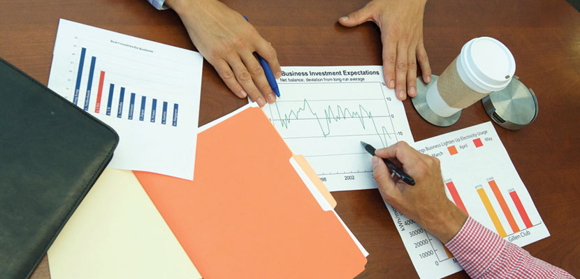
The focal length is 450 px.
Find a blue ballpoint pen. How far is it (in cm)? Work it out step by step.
Position in the image: (268, 72)
Opposite edges: (244, 16), (279, 96)
Apparent span = sqrt((279 - 244)^2 + (96 - 16)^2) = 87 px
Actual span: about 14.0 cm
Distance = focal length * actual span / apparent span = 450 * 14.0 / 87 = 72.4 cm
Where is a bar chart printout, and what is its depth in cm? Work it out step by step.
Position in the image: (133, 95)
Opposite edges: (59, 25), (193, 152)
Apparent span = sqrt((193 - 59)^2 + (152 - 25)^2) = 185 px
Actual span: about 27.2 cm
Distance = focal length * actual span / apparent span = 450 * 27.2 / 185 = 66.2 cm
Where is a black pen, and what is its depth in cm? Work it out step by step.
Position in the image: (390, 165)
Opposite edges: (360, 141), (414, 184)
Apparent span = sqrt((414 - 360)^2 + (184 - 141)^2) = 69 px
Actual span: about 10.2 cm
Distance = focal length * actual span / apparent span = 450 * 10.2 / 69 = 66.5 cm
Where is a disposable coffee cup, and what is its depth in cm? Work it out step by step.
Position in the image: (472, 76)
Opposite edges: (430, 108), (507, 49)
Apparent span = sqrt((507 - 430)^2 + (108 - 49)^2) = 97 px
Actual span: about 14.6 cm
Distance = focal length * actual span / apparent span = 450 * 14.6 / 97 = 67.7 cm
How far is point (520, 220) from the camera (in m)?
0.742
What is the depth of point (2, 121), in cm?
55.1
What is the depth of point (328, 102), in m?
0.744
